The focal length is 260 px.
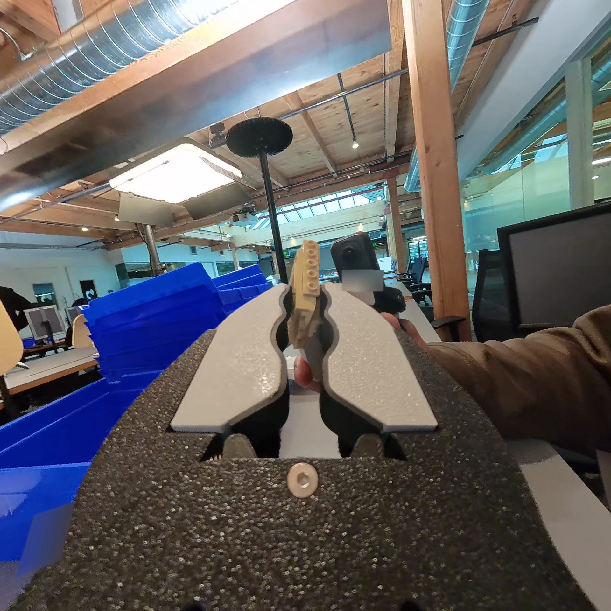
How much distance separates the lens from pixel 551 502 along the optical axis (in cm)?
21.3

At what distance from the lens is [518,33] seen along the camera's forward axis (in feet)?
8.854

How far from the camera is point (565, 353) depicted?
0.923 ft

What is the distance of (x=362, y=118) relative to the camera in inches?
169.40

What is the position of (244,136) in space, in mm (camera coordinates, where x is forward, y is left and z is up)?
(1482, 354, 974)

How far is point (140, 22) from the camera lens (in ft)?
4.959

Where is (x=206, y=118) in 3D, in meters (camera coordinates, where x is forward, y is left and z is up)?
(2.096, 0.813, 1.528)

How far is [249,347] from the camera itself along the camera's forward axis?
87 mm

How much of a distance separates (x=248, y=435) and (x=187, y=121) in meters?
2.790

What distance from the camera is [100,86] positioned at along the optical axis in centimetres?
218.6

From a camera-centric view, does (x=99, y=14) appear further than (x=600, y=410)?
Yes

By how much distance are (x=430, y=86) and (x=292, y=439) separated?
1.940 m

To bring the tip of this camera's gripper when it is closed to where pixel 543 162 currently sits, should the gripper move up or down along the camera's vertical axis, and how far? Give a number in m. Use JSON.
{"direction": "up", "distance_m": 1.504}

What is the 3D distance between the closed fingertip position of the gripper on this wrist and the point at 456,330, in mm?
1713

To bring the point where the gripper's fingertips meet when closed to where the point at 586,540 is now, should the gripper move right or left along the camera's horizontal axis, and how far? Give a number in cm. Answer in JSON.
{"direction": "right", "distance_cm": 20.1}

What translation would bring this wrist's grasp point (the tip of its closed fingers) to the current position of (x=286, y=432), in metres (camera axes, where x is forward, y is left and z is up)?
(0.223, 0.026, -0.191)

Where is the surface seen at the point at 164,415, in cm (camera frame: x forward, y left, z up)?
(6.5, 3.6, -2.8)

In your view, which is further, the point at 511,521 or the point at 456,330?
the point at 456,330

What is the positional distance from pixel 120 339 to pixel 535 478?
597mm

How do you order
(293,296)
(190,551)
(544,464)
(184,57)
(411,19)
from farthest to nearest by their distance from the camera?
(184,57) → (411,19) → (544,464) → (293,296) → (190,551)

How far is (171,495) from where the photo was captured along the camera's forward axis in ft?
0.156

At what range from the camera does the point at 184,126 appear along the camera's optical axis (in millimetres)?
2170

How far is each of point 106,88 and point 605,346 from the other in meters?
3.378

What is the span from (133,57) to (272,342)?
256.0 centimetres

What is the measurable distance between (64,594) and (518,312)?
3.148 ft

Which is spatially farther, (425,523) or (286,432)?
(286,432)

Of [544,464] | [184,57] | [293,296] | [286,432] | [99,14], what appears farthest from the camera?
[184,57]
